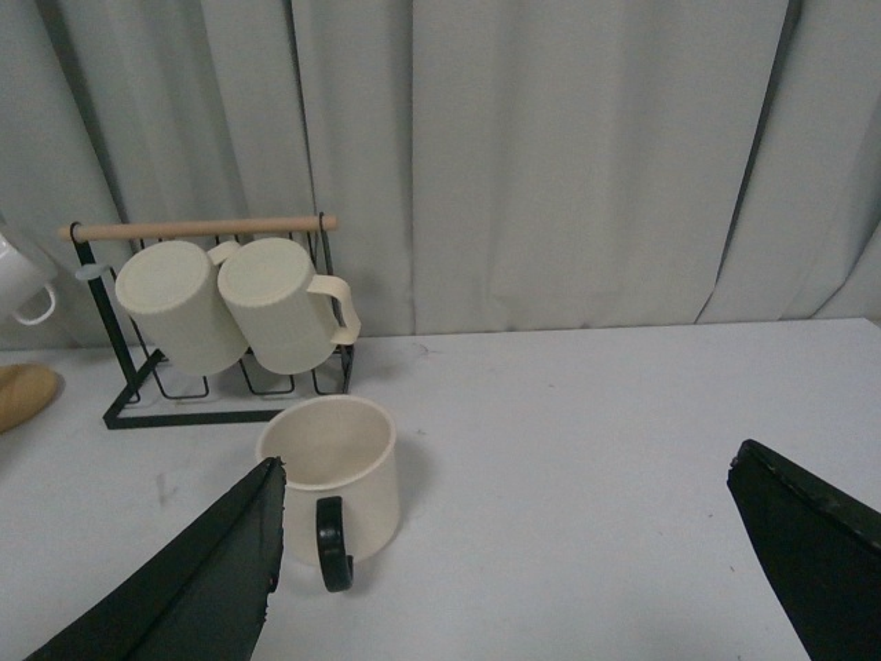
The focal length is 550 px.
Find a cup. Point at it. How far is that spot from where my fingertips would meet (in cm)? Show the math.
Where the fingertips would meet: at (484, 460), depth ≈ 10.0 cm
Cup: at (335, 439), depth ≈ 42.7 cm
Ahead = object depth - fingertip depth = 42.7 - 10.0 = 32.7 cm
Right of the fingertips ≈ -9.0 cm
Down from the fingertips ≈ 5.7 cm
Distance = √(ahead² + right² + down²) = √(32.7² + (-9.0)² + 5.7²) = 34.4 cm
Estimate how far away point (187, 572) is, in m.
0.070
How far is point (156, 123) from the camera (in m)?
0.476
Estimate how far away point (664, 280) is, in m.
0.610
